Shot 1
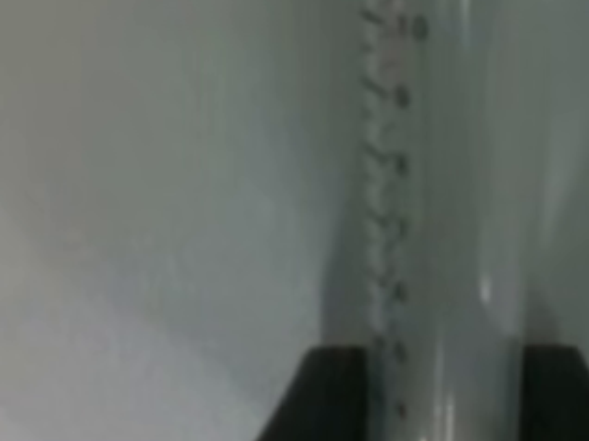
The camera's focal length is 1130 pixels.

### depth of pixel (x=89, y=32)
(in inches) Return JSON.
{"answer_in": 4.5}

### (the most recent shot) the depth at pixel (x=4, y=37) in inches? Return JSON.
{"answer_in": 4.6}

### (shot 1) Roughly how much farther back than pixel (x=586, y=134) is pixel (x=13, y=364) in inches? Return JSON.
{"answer_in": 0.9}

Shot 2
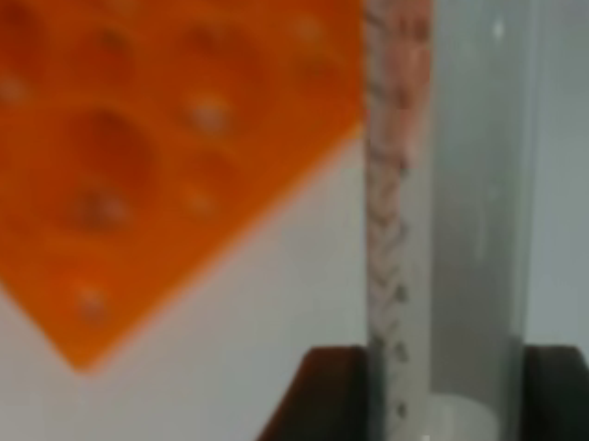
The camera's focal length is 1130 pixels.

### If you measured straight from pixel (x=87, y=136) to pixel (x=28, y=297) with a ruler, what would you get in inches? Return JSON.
{"answer_in": 1.8}

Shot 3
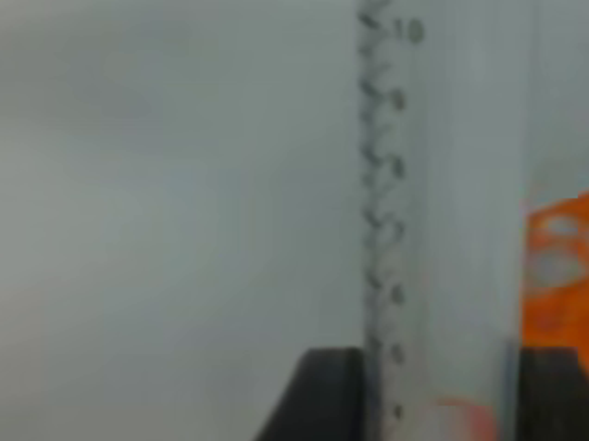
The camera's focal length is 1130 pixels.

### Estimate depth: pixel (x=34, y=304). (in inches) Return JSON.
{"answer_in": 19.5}

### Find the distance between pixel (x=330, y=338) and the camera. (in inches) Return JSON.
{"answer_in": 18.6}

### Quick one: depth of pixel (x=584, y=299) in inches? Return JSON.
{"answer_in": 16.1}

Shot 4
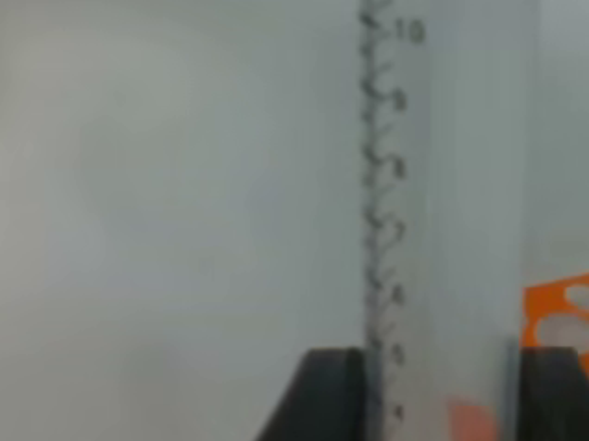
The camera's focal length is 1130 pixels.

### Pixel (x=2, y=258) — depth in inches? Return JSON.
{"answer_in": 20.0}

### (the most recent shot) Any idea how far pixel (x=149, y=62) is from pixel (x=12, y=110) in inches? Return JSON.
{"answer_in": 3.4}

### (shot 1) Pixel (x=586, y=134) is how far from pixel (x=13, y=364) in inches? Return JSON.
{"answer_in": 2.7}

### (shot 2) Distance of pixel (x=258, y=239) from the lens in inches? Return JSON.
{"answer_in": 12.3}

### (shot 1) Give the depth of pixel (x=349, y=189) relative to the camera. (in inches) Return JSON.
{"answer_in": 4.6}

